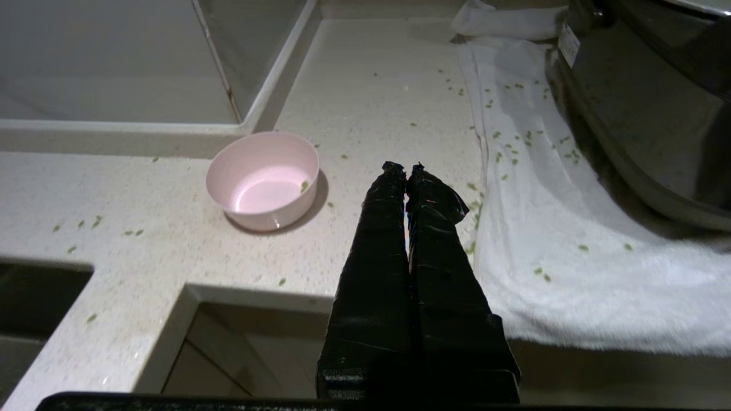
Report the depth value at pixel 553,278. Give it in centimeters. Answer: 34.0 centimeters
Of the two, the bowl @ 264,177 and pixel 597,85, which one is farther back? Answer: the bowl @ 264,177
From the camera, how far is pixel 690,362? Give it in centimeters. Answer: 32.3 centimeters
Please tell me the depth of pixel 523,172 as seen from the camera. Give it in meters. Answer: 0.429 meters
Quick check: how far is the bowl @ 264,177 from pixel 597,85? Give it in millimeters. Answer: 376 millimeters
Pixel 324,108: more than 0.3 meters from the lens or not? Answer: yep
